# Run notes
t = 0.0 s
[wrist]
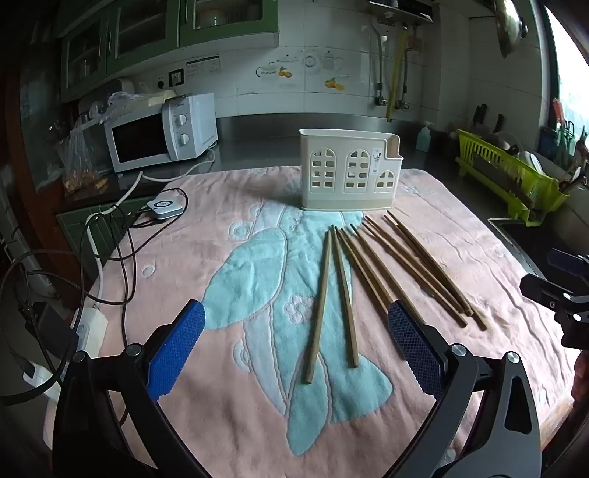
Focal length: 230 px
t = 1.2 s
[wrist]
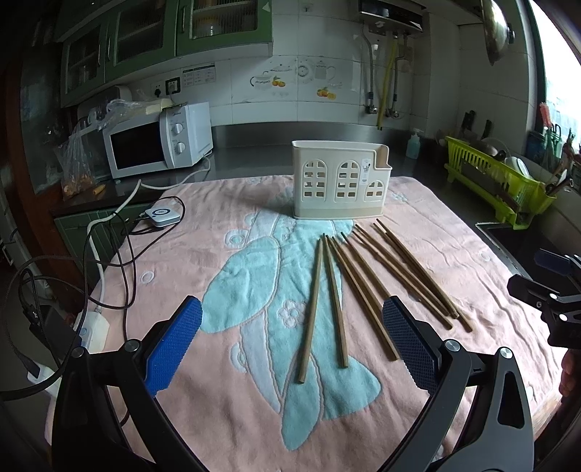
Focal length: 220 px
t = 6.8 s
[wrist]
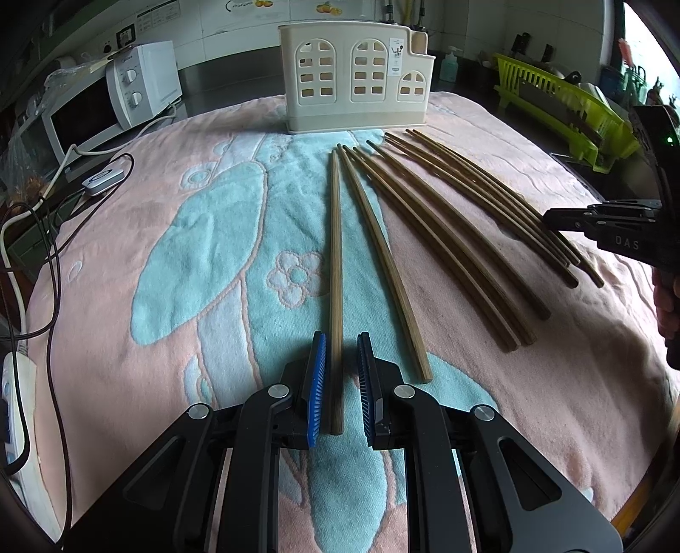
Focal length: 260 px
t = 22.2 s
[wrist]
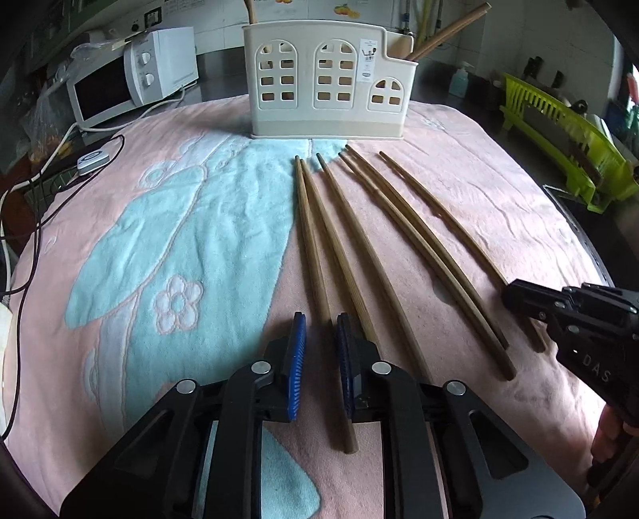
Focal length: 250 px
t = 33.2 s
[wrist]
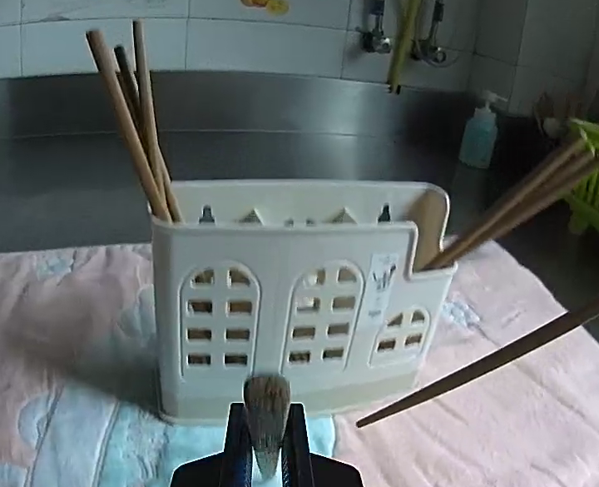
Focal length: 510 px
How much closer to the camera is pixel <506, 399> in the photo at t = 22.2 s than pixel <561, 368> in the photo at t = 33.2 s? 12.5 inches
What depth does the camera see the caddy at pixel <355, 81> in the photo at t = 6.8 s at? 9.6 inches
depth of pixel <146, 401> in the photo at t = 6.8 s 3.9 inches
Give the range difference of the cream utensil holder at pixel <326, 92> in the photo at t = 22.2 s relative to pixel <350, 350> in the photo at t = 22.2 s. 5.5 inches
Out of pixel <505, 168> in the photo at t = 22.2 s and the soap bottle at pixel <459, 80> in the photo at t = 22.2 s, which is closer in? pixel <505, 168> in the photo at t = 22.2 s
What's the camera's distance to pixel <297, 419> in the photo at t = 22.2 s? 3.9 inches
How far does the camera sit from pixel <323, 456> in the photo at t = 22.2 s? 3.4 inches
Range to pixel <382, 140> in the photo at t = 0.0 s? 13.6 inches
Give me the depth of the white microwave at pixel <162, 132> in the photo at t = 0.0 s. 26.3 inches
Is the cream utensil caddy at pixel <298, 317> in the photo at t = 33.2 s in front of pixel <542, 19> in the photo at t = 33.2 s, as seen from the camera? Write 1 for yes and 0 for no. 1
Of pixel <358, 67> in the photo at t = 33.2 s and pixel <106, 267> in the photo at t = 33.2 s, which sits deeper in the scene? pixel <358, 67> in the photo at t = 33.2 s
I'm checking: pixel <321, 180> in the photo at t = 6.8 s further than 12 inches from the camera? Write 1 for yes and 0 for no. 0
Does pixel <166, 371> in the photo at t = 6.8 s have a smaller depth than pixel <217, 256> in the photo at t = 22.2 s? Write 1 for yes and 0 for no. 1
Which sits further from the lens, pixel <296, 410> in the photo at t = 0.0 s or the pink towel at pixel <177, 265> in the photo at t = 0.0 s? the pink towel at pixel <177, 265> in the photo at t = 0.0 s
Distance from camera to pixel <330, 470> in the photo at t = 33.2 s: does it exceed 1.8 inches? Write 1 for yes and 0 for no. 1
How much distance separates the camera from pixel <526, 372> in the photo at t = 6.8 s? 4.5 inches
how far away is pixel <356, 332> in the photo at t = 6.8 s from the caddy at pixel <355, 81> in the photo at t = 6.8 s 10.9 inches
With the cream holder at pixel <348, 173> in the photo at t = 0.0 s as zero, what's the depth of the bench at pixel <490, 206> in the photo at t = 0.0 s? 5.0 inches
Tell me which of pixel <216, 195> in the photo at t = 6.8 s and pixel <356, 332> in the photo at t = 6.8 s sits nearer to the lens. pixel <356, 332> in the photo at t = 6.8 s
